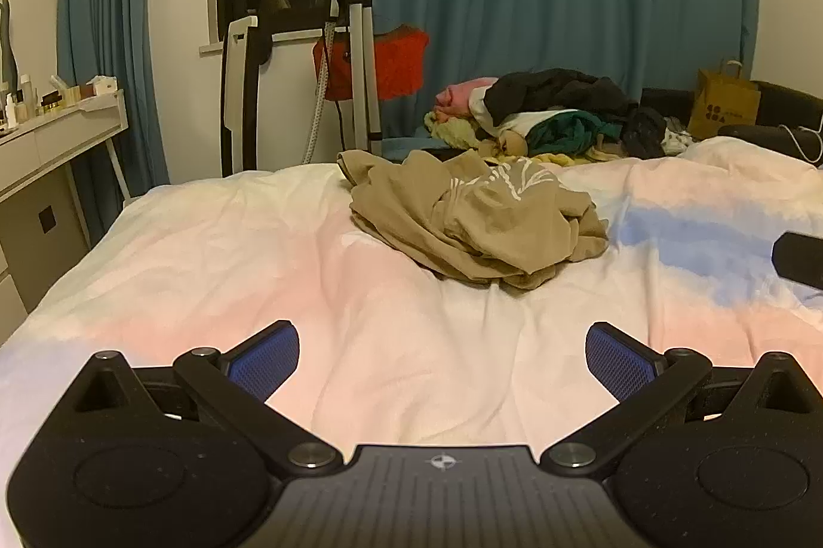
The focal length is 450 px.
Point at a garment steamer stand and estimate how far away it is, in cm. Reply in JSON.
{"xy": [359, 66], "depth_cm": 106.8}
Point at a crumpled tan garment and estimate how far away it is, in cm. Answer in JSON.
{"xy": [482, 221], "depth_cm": 45.2}
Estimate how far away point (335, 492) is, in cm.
5.1
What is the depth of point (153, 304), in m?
0.362
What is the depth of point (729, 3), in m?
1.581
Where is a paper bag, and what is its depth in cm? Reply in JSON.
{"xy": [733, 101], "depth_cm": 145.0}
